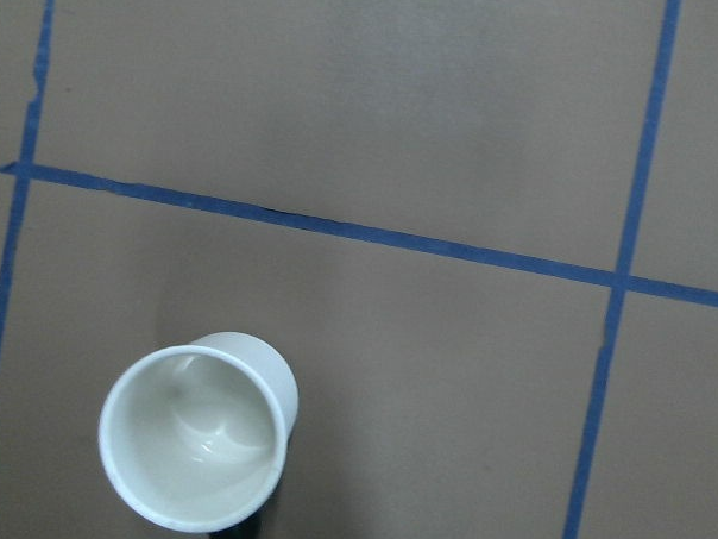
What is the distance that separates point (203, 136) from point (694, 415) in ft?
1.227

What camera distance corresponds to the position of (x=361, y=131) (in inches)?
14.20

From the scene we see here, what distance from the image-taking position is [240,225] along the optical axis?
0.363m

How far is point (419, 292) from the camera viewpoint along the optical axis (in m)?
0.363

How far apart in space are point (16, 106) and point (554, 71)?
0.354 m

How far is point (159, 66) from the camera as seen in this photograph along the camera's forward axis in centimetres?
36.1

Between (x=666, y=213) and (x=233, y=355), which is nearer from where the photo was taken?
(x=233, y=355)

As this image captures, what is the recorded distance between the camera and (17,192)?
364mm

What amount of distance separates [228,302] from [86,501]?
6.55 inches

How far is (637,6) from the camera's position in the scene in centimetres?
35.6

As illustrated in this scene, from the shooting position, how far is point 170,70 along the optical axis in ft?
1.184

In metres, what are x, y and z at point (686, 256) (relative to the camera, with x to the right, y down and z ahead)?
(0.216, -0.009, 0.360)

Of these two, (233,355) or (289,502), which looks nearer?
(233,355)

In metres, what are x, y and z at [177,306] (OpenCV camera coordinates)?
(-0.120, 0.024, 0.366)

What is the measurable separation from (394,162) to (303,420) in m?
0.181

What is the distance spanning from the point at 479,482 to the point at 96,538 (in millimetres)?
261

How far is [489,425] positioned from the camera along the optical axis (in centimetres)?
36.5

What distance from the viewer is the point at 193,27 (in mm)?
360

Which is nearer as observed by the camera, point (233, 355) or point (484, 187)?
point (233, 355)

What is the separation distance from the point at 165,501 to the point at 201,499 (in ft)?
0.063

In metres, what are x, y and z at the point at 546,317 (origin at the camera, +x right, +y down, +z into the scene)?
(0.124, 0.031, 0.362)
